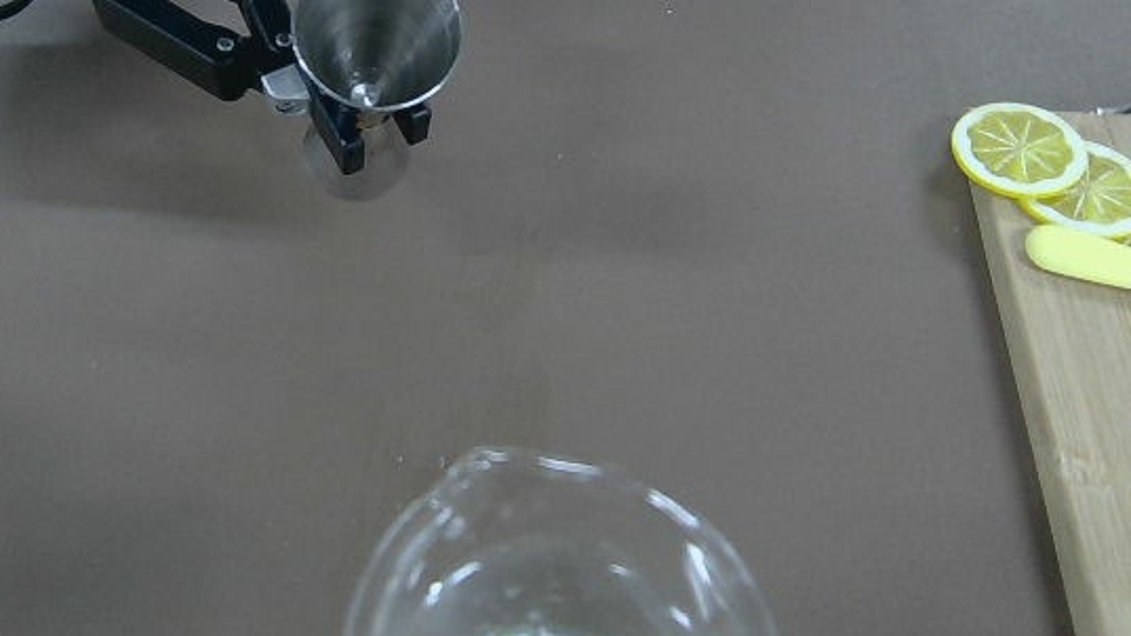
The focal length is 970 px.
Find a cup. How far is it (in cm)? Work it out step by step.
Position in the image: (538, 573)
Opposite edges: (367, 569), (746, 569)
Size in pixels = 746 - 367 = 379 px
Real size: about 14.8 cm
Depth = focal length * real size / size in pixels = 970 * 14.8 / 379 = 37.9 cm
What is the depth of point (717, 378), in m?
0.43
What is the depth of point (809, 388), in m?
0.42
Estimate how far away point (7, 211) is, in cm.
50.0
